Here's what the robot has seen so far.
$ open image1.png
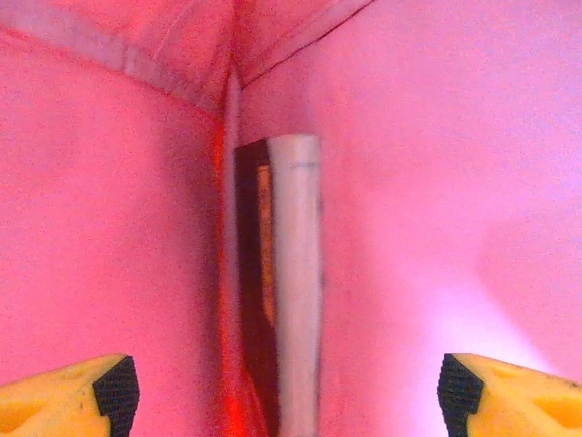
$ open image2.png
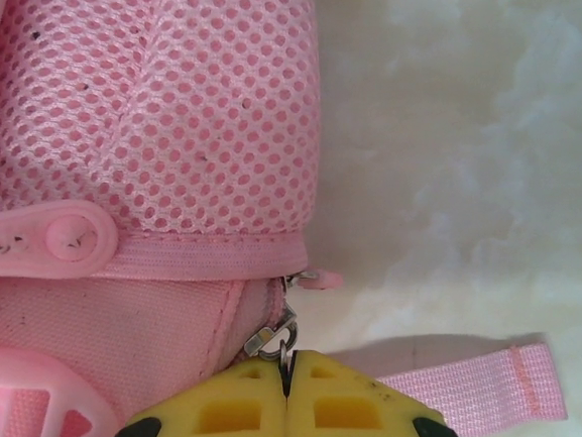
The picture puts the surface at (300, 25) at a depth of 8.0 centimeters.
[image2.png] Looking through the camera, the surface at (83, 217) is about 6.5 centimeters away.
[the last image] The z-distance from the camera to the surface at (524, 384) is 13.9 centimeters.
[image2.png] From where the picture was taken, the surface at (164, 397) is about 7.1 centimeters away.
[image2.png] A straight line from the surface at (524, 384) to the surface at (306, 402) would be 11.0 centimeters long.
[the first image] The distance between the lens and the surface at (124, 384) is 8.7 centimeters.
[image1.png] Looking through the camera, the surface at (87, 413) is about 7.2 centimeters away.
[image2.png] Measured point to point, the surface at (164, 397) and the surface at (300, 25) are 7.6 centimeters apart.
